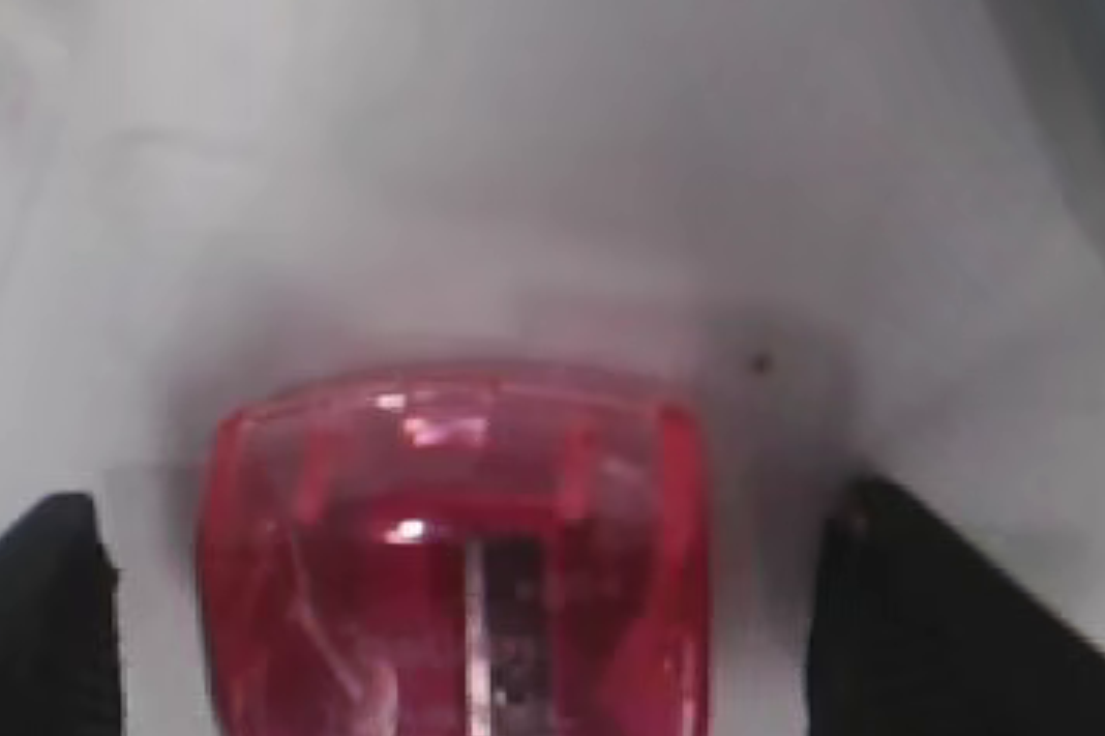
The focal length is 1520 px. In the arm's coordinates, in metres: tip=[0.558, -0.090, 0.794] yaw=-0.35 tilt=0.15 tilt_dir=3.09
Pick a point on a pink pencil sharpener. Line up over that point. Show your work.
Pink pencil sharpener: at (457, 638)
Spot straight below the gripper: (456, 532)
Error right in the image: about 0.002 m
Error up in the image: about 0.001 m
Image right, in the arm's axes = (cos(yaw), sin(yaw)) = (cos(-0.35), sin(-0.35)) = (0.939, -0.343)
Image up, in the arm's axes = (-sin(yaw), cos(yaw)) = (0.343, 0.939)
Move = error right * image right + error up * image up = 0.002 * (0.939, -0.343) + 0.001 * (0.343, 0.939) = (0.002, 0.000) m
Target = tip + move = (0.558, -0.090) + (0.002, 0.000) = (0.560, -0.090) m
Distance to move = sqrt(0.002^2 + 0.000^2) = 0.002 m
Already lined up (within 0.02 m)? 0.002 < 0.02, so yes
